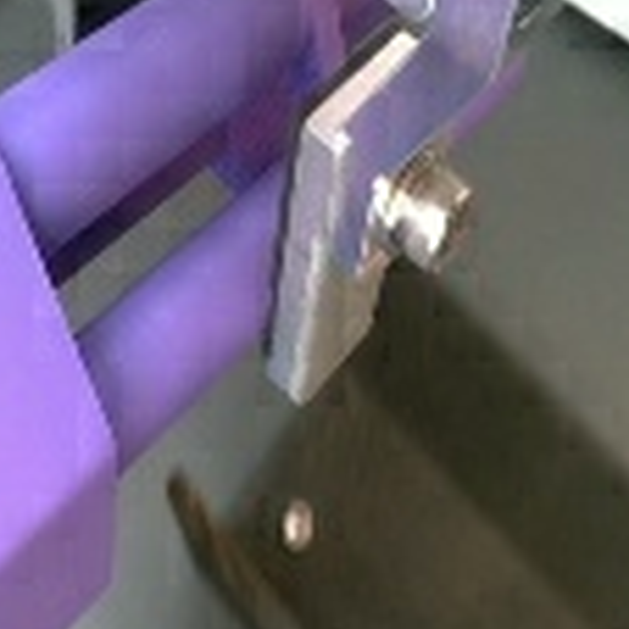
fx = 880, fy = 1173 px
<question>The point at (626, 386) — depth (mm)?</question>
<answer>The point at (626, 386) sits about 332 mm away.</answer>
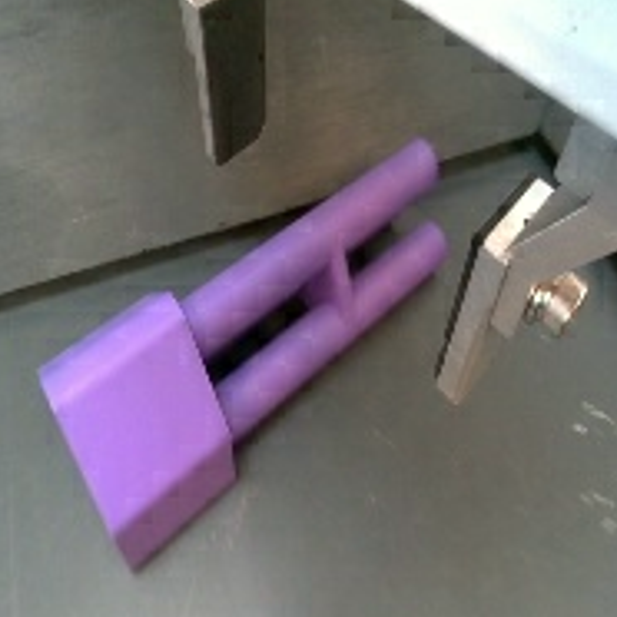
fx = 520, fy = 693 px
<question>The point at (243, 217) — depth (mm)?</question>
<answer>The point at (243, 217) sits about 224 mm away.</answer>
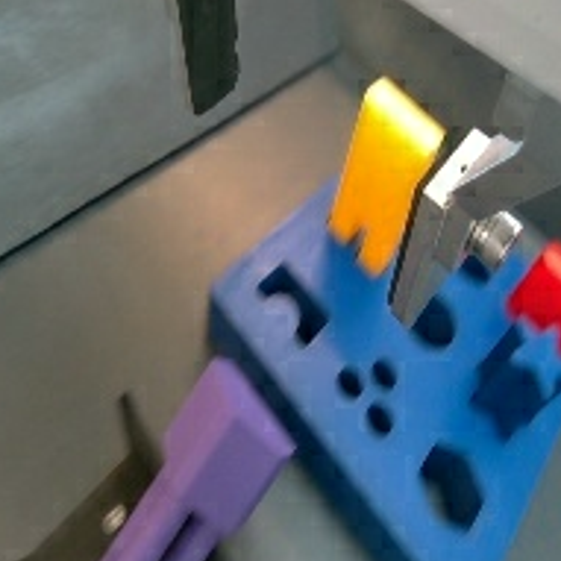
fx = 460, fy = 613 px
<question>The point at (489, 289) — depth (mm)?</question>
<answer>The point at (489, 289) sits about 379 mm away.</answer>
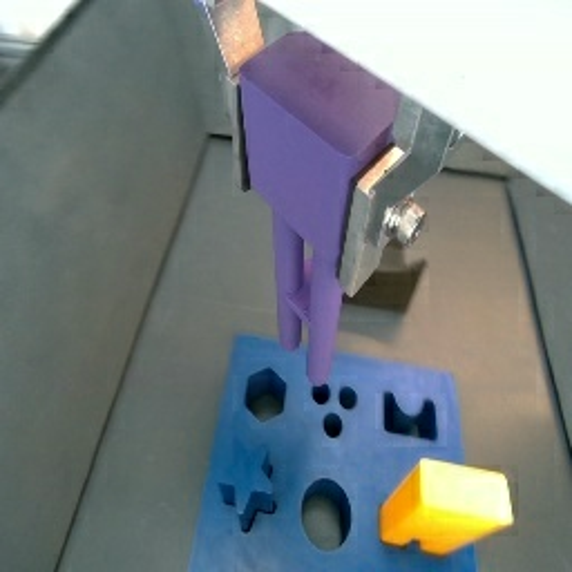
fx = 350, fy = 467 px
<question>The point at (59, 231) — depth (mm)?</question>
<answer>The point at (59, 231) sits about 375 mm away.</answer>
